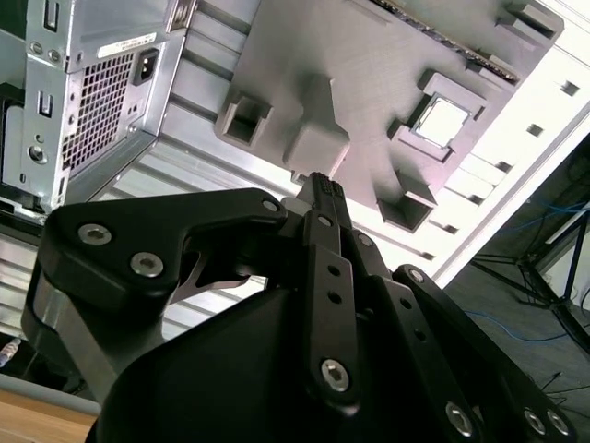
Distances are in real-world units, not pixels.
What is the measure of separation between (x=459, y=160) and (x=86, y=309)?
1.099 feet

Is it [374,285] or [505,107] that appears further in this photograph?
[505,107]

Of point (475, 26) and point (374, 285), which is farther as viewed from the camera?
point (475, 26)

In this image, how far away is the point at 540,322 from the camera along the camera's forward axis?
159.9 cm

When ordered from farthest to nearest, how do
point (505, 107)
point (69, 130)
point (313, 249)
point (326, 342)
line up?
point (505, 107) → point (69, 130) → point (313, 249) → point (326, 342)

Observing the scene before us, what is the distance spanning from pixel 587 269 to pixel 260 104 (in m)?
1.444

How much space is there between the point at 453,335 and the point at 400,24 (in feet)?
0.848

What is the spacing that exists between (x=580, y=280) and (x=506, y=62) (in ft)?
4.442

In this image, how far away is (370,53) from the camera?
29.1 centimetres

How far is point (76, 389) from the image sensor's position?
172.1 cm

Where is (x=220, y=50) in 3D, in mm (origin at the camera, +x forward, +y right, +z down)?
(302, -61, -140)

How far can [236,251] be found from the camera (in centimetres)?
11.2

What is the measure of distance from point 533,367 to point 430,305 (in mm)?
2130

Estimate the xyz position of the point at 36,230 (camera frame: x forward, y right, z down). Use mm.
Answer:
(196, -140, 6)

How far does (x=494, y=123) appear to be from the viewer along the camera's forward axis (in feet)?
1.058

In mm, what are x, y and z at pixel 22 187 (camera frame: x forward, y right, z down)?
(181, -136, -16)

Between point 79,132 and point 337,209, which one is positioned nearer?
point 337,209

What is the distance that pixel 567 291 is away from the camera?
107.4cm

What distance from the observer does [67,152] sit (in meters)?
0.179

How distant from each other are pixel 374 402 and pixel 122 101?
264mm

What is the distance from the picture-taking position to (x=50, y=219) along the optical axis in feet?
0.243

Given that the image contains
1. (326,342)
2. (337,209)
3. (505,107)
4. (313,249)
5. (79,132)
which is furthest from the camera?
(505,107)

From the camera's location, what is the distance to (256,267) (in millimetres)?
116
